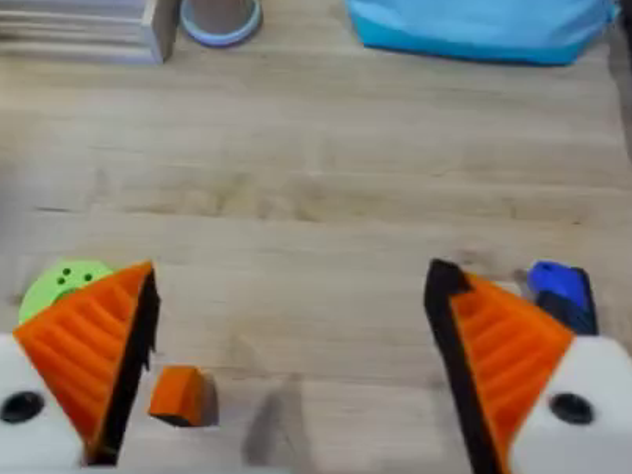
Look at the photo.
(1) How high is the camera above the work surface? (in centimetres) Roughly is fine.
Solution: The camera is at 45 cm.
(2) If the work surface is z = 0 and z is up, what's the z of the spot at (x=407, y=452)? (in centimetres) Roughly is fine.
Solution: Its height is 0 cm.
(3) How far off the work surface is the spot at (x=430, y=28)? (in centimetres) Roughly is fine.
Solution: It's 3 cm up.
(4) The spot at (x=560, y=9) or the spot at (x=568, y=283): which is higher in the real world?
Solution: The spot at (x=560, y=9) is higher.
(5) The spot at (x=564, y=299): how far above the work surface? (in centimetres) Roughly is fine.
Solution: Its height is 3 cm.
